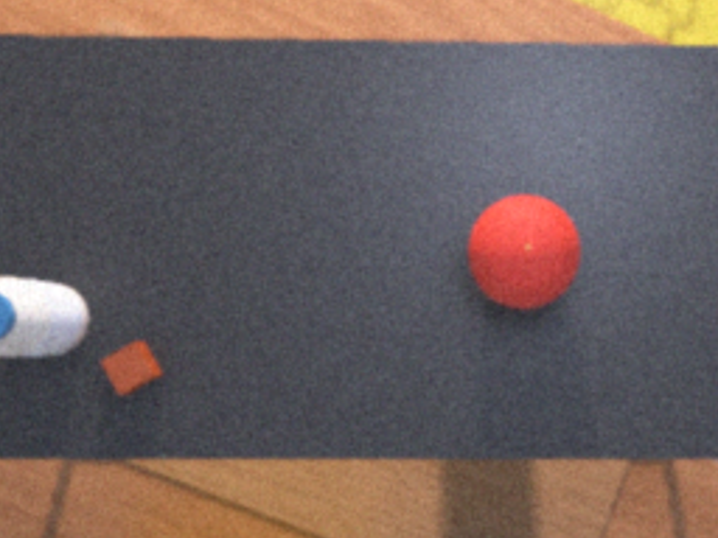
- the cube at (130, 368) depth from viewpoint: 0.836m.
- the bottle at (21, 318) depth from viewpoint: 0.758m.
- the point at (638, 130) depth from viewpoint: 0.845m.
- the point at (413, 65) depth from viewpoint: 0.859m.
- the point at (175, 536) depth from viewpoint: 1.139m.
